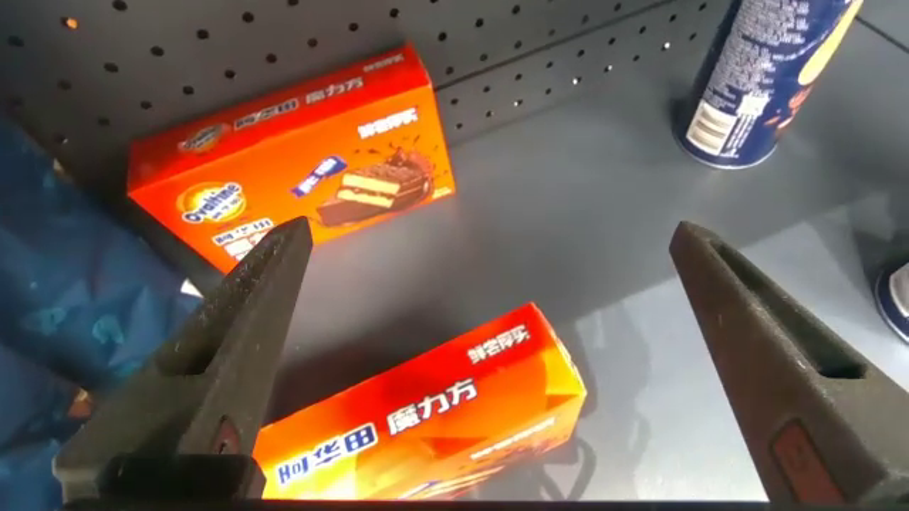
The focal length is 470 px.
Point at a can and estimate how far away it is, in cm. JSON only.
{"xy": [777, 40], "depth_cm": 23.4}
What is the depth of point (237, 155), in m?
0.248
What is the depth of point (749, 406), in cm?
9.2
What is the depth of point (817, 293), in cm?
27.0
